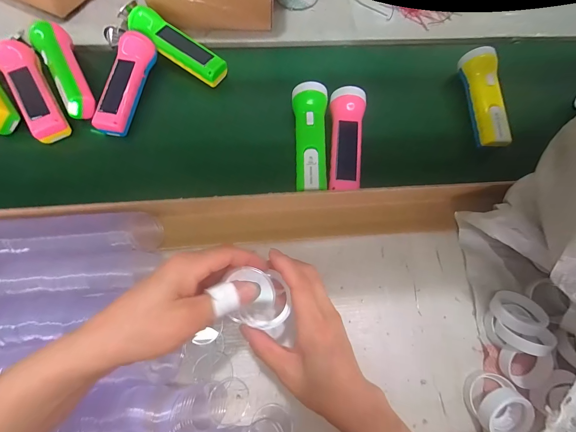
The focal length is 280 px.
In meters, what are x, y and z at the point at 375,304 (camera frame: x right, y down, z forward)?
(0.110, 0.111, 0.350)

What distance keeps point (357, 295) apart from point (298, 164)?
0.627 ft

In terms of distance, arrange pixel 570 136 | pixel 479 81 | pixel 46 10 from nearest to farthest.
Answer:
pixel 570 136 < pixel 479 81 < pixel 46 10

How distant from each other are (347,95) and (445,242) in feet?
0.806

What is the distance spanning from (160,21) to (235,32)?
11.9 cm

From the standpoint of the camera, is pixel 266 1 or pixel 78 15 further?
pixel 78 15

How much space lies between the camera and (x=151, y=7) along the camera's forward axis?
436mm

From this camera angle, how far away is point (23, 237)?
30.9 cm

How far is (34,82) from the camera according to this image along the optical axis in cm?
39.8

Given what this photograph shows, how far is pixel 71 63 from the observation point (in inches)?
16.32

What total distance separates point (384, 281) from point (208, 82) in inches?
15.52

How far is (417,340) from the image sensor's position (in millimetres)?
337

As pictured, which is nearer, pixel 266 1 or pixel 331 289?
pixel 331 289

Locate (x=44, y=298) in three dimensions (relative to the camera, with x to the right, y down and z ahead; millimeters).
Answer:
(-267, 90, 305)

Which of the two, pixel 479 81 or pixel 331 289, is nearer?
pixel 331 289

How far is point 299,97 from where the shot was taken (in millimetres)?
405

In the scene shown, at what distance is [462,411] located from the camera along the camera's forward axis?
317mm

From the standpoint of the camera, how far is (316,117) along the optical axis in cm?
39.6

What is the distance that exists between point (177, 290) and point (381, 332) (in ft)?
0.846

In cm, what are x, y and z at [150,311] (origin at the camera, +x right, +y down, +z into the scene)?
(-9.2, 6.4, 18.4)

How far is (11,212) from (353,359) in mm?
399

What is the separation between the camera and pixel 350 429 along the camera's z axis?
0.217 m

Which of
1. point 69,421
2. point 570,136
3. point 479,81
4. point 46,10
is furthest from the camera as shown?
point 46,10
